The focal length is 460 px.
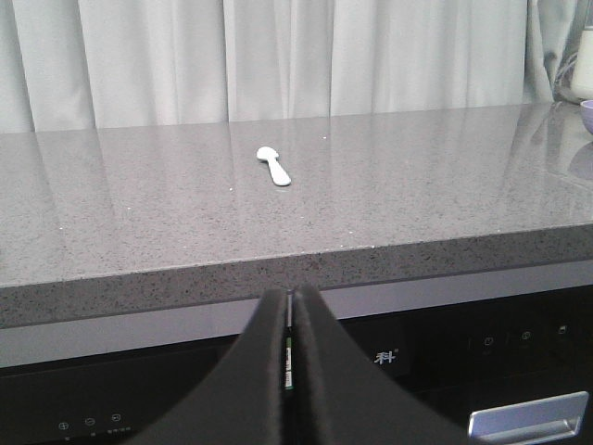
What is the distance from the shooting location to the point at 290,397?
1.588 ft

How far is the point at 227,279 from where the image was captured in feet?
1.380

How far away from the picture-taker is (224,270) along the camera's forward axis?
0.416 m

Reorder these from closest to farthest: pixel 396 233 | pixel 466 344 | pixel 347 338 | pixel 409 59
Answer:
pixel 347 338, pixel 396 233, pixel 466 344, pixel 409 59

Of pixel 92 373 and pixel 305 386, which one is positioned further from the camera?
pixel 92 373

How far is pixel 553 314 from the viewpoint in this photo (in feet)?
1.735

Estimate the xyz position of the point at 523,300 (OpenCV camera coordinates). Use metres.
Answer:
(0.260, 0.107, 0.513)

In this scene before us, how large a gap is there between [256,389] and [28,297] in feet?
1.266

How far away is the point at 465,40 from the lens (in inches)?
41.67

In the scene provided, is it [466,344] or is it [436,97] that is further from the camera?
[436,97]

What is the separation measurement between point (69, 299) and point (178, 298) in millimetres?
90

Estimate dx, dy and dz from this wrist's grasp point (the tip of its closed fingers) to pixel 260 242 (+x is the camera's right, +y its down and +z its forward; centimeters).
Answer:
(-2.5, 0.8, 32.7)

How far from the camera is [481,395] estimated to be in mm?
554

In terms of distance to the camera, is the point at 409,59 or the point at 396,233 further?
the point at 409,59

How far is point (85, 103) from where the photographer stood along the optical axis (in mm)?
953

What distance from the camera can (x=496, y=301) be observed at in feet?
1.658

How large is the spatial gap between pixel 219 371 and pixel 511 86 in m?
1.197

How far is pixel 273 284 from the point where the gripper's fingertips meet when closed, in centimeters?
31.4

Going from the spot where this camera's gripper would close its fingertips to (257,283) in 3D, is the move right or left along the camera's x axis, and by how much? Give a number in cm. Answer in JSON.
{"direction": "left", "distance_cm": 2.8}

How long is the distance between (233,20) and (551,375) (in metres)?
0.805

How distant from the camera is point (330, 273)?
43.8 cm

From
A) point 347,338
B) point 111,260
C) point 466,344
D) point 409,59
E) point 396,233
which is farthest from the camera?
point 409,59

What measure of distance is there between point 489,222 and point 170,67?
0.720 m

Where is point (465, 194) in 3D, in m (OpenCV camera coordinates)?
(0.214, -0.011, 0.556)

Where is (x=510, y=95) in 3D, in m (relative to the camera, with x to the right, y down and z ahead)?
(0.531, -0.259, 1.110)

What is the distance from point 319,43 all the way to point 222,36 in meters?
0.205

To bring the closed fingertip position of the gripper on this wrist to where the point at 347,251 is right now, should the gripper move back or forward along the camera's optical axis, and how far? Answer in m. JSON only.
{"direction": "forward", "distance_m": 0.311}
